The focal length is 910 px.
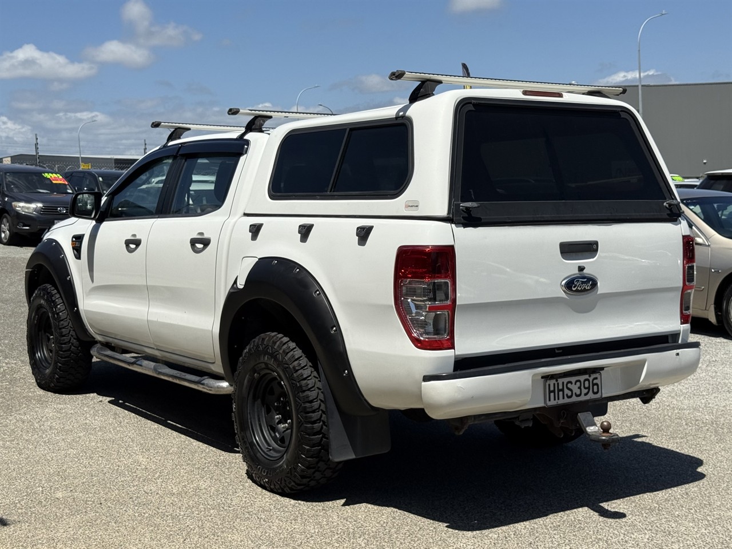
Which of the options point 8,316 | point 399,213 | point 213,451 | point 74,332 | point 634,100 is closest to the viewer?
point 399,213

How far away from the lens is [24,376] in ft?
25.5

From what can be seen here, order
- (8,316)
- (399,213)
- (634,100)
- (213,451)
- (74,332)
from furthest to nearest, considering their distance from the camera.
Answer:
(634,100) > (8,316) > (74,332) > (213,451) > (399,213)

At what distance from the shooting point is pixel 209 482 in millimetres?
5066

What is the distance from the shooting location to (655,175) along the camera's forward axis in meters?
4.86

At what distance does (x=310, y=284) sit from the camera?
452 cm

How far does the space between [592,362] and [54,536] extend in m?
2.68

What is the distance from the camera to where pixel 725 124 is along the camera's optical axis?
62.4m

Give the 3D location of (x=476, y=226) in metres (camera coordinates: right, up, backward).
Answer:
(0.50, 0.22, -4.13)

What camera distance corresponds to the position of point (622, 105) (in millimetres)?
4965

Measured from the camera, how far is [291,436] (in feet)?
15.4

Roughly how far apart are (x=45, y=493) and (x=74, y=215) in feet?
8.44

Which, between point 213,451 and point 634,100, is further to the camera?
point 634,100

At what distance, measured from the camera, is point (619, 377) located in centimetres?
454

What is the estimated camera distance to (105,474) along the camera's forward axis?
5.19 metres

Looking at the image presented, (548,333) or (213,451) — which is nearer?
(548,333)

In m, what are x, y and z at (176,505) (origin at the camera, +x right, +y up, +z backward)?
(-0.97, -1.19, -4.68)

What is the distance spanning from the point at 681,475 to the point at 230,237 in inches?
115

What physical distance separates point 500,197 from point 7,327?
762 cm

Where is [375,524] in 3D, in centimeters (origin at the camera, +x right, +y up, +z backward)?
(5, -122, -443)

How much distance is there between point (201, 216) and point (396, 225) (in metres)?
1.82

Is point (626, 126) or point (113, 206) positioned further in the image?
point (113, 206)

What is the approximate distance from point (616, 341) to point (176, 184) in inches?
120
